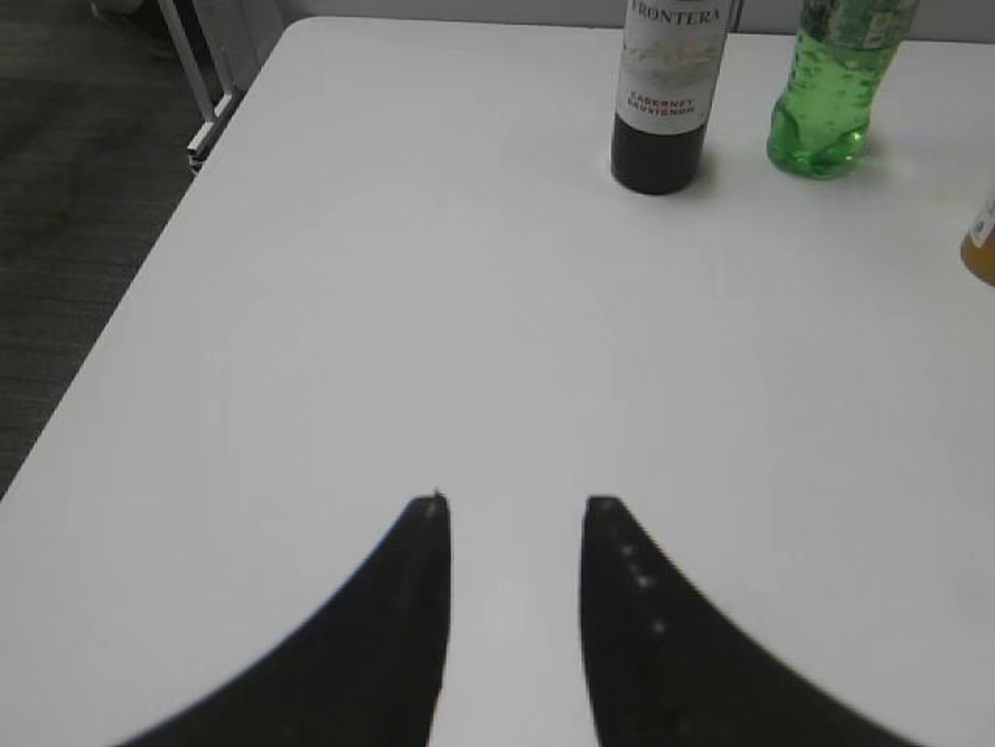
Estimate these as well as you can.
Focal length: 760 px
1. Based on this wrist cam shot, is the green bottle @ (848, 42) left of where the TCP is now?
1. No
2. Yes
1. No
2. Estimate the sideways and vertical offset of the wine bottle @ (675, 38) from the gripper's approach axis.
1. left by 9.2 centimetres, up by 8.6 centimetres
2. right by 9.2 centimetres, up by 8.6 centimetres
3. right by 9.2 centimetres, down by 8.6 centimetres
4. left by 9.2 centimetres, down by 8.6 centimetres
2. right by 9.2 centimetres, up by 8.6 centimetres
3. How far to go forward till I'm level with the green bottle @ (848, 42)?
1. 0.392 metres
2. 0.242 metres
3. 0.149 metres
1. 0.392 metres
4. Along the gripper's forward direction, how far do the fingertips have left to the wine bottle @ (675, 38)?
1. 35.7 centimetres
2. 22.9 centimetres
1. 35.7 centimetres
